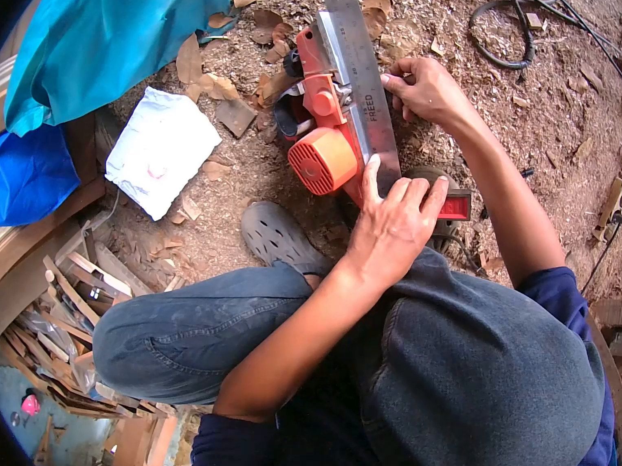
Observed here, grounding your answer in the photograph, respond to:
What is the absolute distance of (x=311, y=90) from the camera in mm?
255

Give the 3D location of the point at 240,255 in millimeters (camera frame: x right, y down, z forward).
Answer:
(-170, 55, 591)

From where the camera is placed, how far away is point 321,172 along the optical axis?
0.904 ft

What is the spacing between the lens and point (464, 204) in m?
0.27

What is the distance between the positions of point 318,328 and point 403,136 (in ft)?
0.97

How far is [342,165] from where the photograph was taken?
0.917 ft

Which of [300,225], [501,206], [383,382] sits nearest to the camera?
[383,382]

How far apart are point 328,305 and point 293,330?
0.160ft

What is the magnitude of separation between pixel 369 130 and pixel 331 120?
4.6 centimetres

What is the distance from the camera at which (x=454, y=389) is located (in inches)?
3.38

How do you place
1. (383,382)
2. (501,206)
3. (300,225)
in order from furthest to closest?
(300,225) → (501,206) → (383,382)

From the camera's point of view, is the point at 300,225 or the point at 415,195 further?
the point at 300,225

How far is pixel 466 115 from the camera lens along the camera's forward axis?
0.22 metres

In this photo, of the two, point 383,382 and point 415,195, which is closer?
point 383,382

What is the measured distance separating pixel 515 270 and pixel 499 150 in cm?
16.6

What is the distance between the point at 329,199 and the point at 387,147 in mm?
182

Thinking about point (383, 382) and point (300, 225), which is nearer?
point (383, 382)

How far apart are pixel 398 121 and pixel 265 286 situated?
0.33 meters

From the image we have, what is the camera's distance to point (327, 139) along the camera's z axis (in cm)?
26.9

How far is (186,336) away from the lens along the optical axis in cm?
27.5

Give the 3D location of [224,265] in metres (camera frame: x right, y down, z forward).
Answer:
(-0.227, 0.085, 0.627)

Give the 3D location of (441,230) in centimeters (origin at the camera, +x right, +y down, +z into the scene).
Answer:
(21.3, -0.4, 37.5)

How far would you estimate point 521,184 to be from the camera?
0.21 meters
